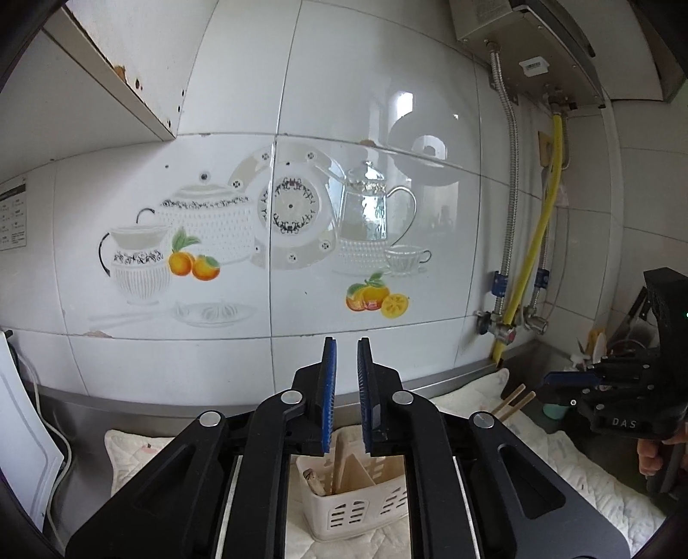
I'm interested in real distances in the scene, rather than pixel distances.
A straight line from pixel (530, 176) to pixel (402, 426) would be 59.3 centimeters long.
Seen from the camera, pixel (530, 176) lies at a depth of 44.1 centimeters.
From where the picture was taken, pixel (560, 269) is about 51.0 centimeters away.
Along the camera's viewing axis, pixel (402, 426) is 7.1 centimeters out.
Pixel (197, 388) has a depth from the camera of 30.4 centimeters.
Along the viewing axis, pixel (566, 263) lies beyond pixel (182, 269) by 22.1 centimeters.
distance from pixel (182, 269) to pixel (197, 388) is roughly 16.9 centimeters
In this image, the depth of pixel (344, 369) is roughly 37.7 centimeters.
